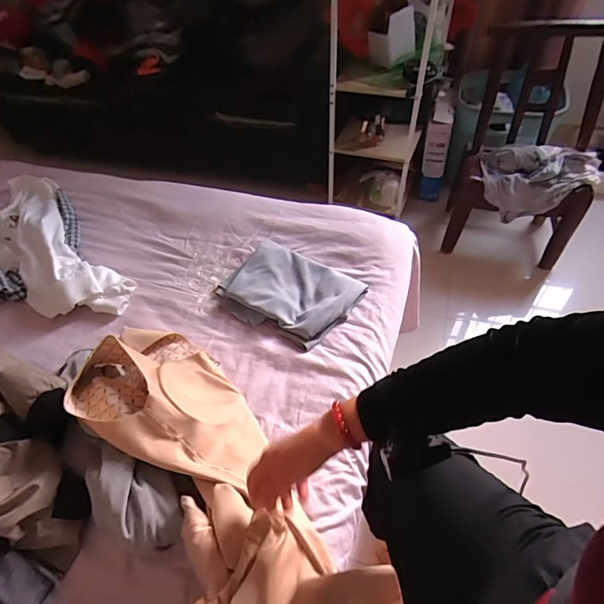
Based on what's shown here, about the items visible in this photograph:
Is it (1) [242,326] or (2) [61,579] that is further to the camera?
(1) [242,326]

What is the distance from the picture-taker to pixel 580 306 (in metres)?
2.292

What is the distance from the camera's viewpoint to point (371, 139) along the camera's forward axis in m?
1.649

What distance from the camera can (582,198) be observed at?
1.453 meters

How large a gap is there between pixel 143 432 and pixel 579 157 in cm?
164.0

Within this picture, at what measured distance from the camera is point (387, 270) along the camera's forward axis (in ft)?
2.842

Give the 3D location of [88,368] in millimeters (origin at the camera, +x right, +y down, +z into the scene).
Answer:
(-345, 108, 650)

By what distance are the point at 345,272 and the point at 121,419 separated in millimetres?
508

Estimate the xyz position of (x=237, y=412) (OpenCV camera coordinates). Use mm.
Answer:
(-102, 174, 638)

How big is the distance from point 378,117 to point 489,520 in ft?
5.013

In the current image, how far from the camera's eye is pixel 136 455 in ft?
1.779

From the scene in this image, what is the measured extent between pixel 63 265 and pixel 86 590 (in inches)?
23.78

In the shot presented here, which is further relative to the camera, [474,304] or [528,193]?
[474,304]

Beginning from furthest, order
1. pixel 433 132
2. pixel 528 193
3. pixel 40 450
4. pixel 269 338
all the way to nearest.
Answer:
pixel 433 132
pixel 528 193
pixel 269 338
pixel 40 450

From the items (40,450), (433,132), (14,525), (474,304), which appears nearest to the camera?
(14,525)

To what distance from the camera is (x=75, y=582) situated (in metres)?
0.525

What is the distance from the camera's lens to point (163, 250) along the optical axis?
0.940 meters

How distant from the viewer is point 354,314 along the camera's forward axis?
789 mm

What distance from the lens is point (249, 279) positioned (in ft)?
2.721

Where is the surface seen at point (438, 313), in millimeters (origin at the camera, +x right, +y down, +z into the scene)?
(507, 43, 1537)

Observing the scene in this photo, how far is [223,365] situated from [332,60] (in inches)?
42.39

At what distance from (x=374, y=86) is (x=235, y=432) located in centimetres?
128.1

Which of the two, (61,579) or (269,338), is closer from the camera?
(61,579)
